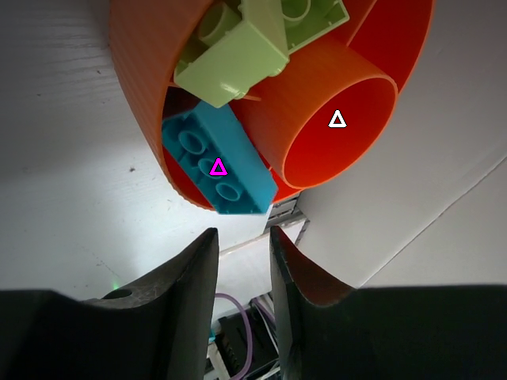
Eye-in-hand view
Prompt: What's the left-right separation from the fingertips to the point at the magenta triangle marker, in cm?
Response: Left by 1.1 centimetres

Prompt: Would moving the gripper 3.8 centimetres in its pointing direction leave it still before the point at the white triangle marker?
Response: Yes

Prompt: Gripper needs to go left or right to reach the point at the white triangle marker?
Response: Right

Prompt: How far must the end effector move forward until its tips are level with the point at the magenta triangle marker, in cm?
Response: 1.9 centimetres

